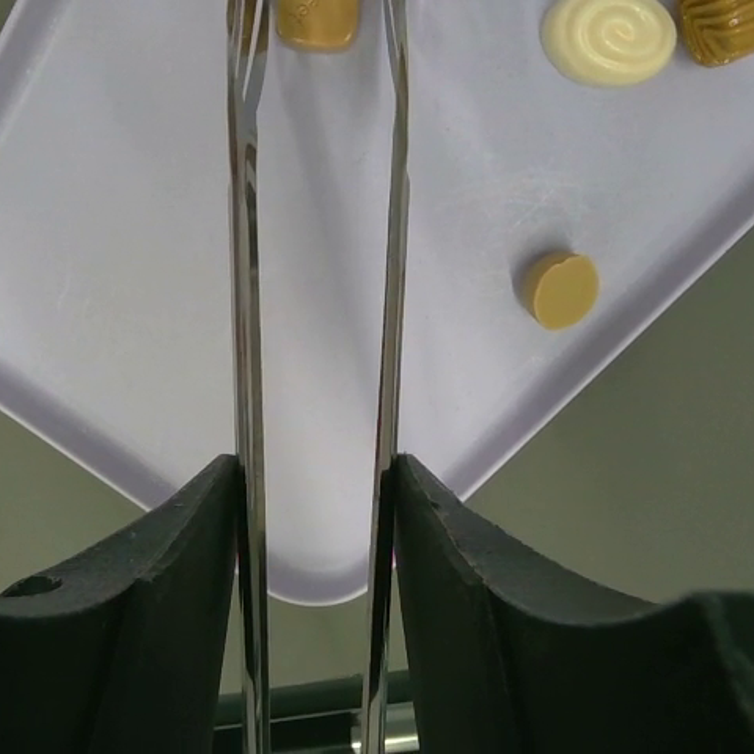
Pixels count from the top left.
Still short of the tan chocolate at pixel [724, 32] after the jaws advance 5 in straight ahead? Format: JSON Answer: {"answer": false}
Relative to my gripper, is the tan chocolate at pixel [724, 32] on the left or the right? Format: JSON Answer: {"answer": "right"}
